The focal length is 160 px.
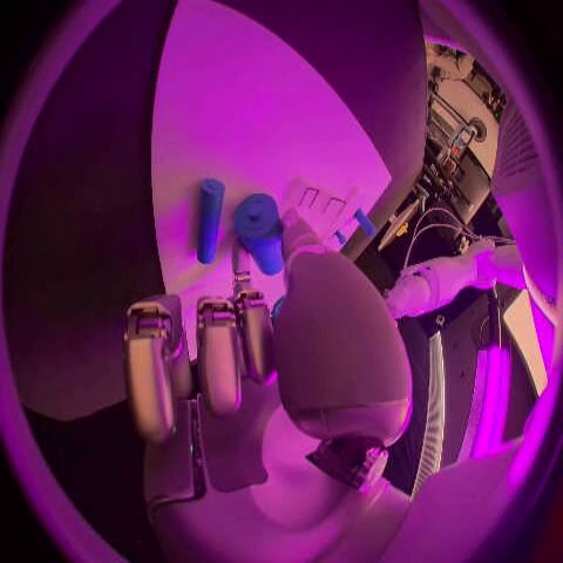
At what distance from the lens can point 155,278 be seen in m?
0.106

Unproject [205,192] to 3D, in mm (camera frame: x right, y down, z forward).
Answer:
(-39, -38, 76)

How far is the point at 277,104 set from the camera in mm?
73

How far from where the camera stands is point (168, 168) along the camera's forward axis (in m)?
0.063

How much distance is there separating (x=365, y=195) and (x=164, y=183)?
28.7 cm

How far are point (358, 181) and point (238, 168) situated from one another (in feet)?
0.593

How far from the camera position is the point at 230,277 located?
0.569 ft

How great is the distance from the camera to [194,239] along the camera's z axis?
0.107 metres

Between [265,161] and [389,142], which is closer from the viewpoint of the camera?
[265,161]

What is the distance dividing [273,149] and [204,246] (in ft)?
0.235

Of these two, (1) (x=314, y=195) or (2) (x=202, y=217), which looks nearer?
(2) (x=202, y=217)

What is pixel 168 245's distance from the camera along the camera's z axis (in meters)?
0.094

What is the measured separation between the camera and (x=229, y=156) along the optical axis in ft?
0.267

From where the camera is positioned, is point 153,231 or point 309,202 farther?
point 309,202

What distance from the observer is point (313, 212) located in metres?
0.154

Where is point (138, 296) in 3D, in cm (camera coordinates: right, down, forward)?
(-11.8, 1.1, 10.3)

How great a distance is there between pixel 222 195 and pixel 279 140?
2.02 inches

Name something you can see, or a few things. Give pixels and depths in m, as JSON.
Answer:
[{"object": "blue cylinder", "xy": [209, 218], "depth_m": 0.085}]
